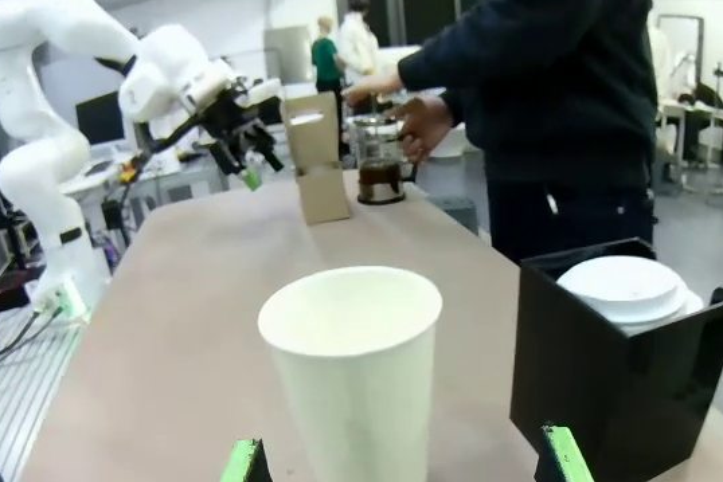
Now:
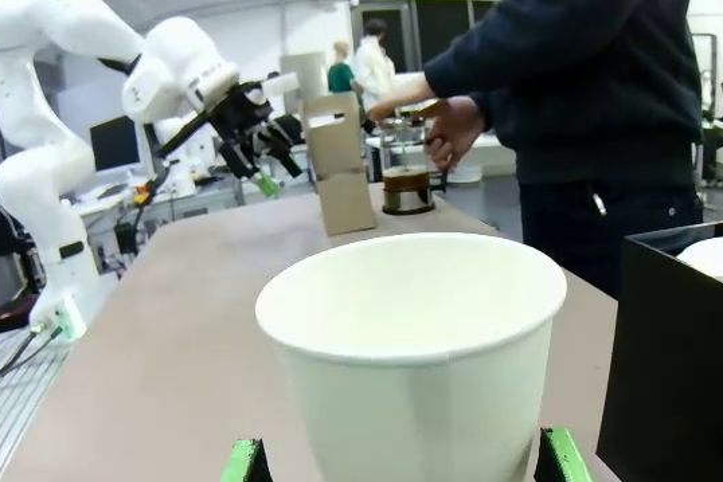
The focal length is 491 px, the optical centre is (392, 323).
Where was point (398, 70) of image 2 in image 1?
[381, 44]
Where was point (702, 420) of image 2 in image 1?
[572, 399]
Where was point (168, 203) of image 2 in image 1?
[154, 180]
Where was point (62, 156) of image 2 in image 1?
[60, 148]
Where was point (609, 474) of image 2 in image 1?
[519, 434]
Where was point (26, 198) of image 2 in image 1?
[29, 189]
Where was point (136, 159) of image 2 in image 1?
[121, 135]
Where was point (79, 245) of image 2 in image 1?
[78, 230]
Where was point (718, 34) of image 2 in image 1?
[706, 17]
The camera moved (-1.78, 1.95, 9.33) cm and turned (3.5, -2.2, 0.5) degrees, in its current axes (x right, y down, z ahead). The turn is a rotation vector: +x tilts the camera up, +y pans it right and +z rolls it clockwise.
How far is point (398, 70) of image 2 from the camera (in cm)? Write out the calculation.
Same point in image 1: (381, 44)
Lens distortion: too large to triangulate
Depth ≈ 619.8 cm
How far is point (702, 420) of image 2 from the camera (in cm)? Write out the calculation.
Same point in image 1: (572, 399)
Lens distortion: too large to triangulate
Depth ≈ 19.3 cm
